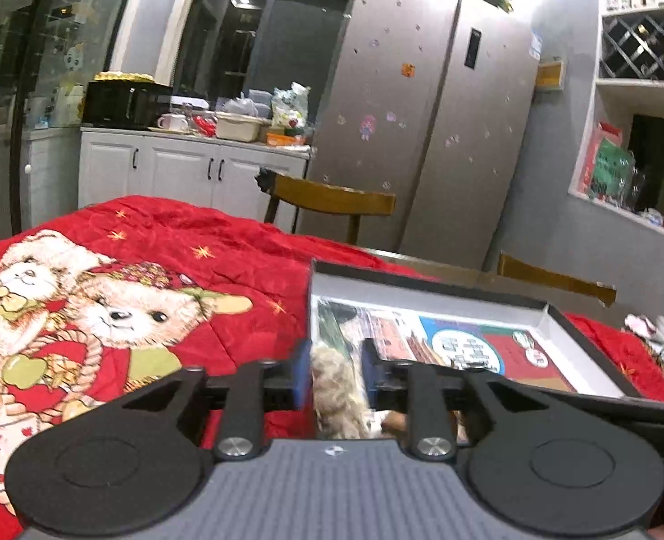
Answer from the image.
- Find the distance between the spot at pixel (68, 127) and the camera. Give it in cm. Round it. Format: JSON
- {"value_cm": 144}
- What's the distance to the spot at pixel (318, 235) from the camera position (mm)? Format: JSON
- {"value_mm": 1435}
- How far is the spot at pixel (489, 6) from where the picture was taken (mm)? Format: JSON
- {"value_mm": 1046}
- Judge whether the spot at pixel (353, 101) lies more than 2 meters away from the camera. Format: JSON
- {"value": false}
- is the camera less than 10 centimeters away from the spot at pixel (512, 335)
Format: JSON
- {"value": false}
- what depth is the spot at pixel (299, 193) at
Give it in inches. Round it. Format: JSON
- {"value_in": 42}
